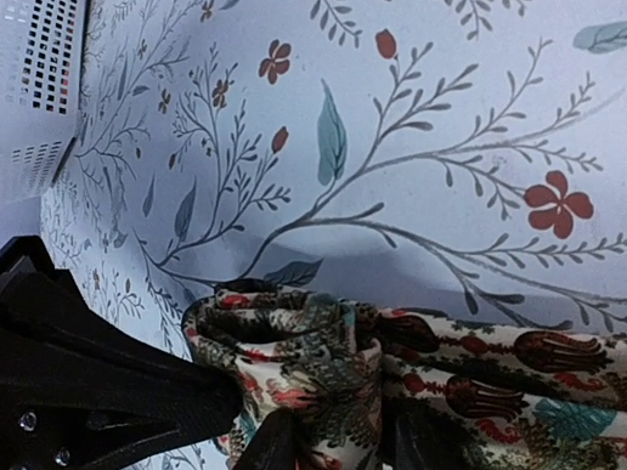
Q1. Nearer to camera: the spot at pixel [433, 58], or the spot at pixel [75, 226]?
A1. the spot at pixel [433, 58]

Q2. Need the farther of the spot at pixel [561, 0] and the spot at pixel [301, 35] from the camera.
A2. the spot at pixel [301, 35]

Q3. closer to camera: the spot at pixel [277, 136] or the spot at pixel [389, 77]?
A3. the spot at pixel [389, 77]

Q4. Give the 3D distance separating the spot at pixel [389, 77] and the spot at pixel [75, 226].
A4. ~35.8cm

Q5. Is the spot at pixel [317, 448] less than 10cm out from the lens? Write 1 for yes and 0 for no.
A5. 1

Q6. Not the pixel distance, the real one: how far is the spot at pixel [277, 136] from the spot at pixel [433, 58]?
A6. ~6.1cm

